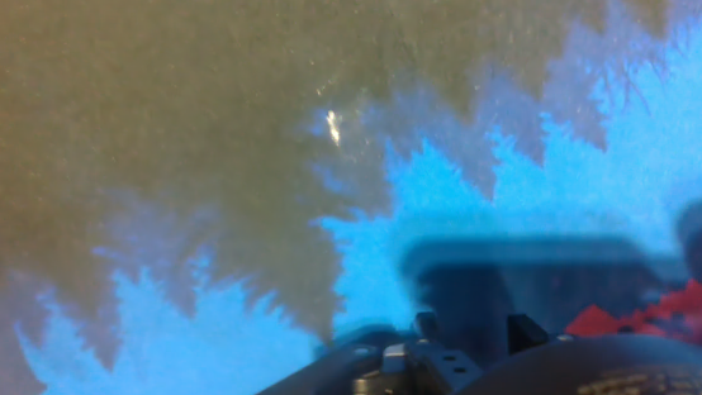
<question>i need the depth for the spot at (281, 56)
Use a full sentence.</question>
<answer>The spot at (281, 56) has a depth from the camera of 23.3 cm.</answer>
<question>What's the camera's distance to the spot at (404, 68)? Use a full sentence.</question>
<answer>The camera is separated from the spot at (404, 68) by 23.1 cm.</answer>
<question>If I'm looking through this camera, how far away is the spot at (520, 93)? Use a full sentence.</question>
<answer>From the lens, the spot at (520, 93) is about 22.8 cm away.</answer>
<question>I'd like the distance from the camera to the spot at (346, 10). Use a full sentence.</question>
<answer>From the viewpoint of this photo, the spot at (346, 10) is 23.1 cm away.</answer>
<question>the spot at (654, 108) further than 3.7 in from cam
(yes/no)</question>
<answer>yes</answer>
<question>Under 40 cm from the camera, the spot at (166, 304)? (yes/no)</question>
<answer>yes</answer>
